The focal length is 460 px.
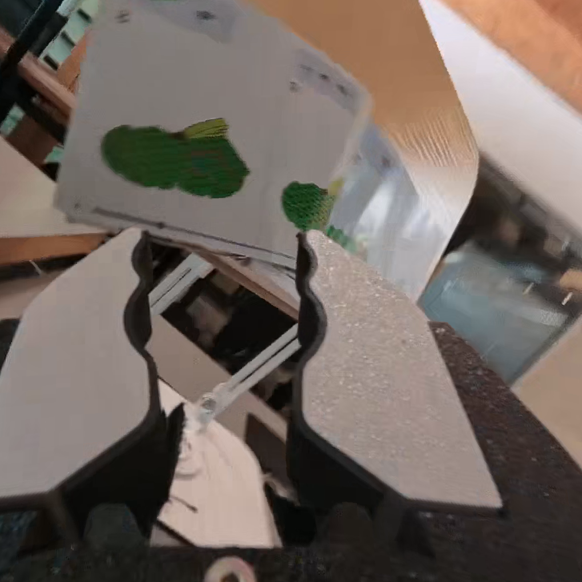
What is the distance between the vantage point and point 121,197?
0.662 feet

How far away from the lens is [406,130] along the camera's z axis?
1.203 ft

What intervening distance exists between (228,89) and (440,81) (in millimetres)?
227

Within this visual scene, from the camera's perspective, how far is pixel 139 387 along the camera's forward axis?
0.248 feet

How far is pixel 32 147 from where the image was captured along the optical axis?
239.3cm

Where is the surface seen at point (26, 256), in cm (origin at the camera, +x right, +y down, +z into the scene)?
(-24.0, -3.2, 38.1)

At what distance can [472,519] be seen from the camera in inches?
2.60

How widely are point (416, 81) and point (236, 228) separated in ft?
0.670

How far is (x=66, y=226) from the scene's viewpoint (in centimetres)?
45.5

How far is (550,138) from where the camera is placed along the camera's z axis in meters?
3.868

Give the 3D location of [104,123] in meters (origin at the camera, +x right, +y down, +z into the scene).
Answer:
(-0.084, -0.076, 0.191)

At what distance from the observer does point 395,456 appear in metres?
0.072

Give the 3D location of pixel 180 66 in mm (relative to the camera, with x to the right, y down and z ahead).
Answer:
(-54, -108, 207)

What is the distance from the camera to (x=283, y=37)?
9.36 inches
